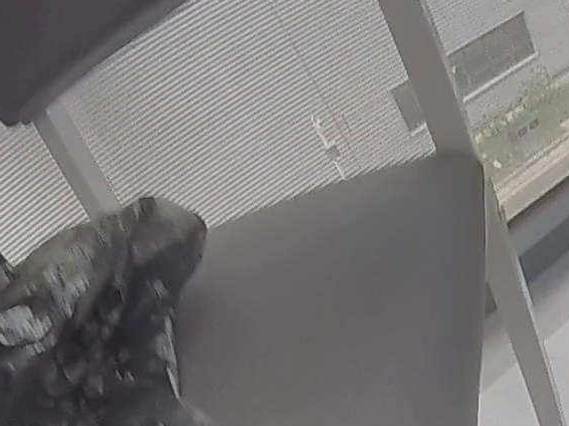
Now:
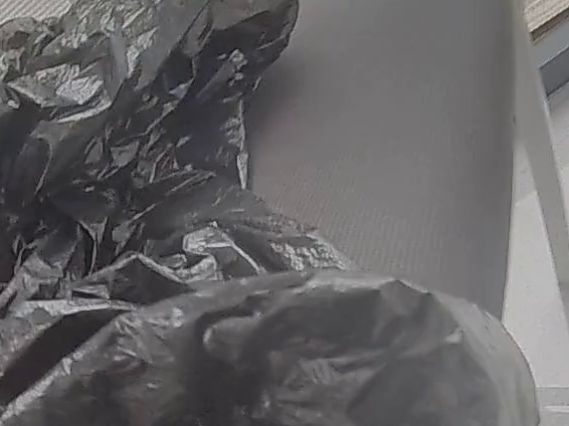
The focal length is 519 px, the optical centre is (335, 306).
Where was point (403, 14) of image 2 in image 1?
[378, 257]
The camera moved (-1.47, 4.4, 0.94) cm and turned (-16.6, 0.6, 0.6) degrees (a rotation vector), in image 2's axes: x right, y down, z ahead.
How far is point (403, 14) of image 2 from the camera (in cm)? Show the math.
Same point in image 1: (378, 257)
Lens distortion: too large to triangulate
Depth by eye ~ 23.1 cm
